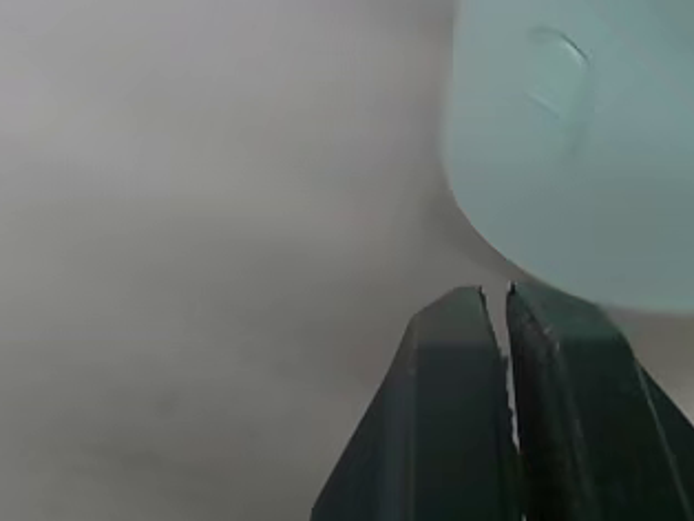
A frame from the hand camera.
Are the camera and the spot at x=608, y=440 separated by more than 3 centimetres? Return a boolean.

True

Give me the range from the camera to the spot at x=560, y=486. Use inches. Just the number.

2.5

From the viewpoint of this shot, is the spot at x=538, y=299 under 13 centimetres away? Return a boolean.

True

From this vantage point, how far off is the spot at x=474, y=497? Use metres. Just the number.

0.062

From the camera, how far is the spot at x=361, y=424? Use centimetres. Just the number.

7.3

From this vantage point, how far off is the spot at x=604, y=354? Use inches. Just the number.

2.8

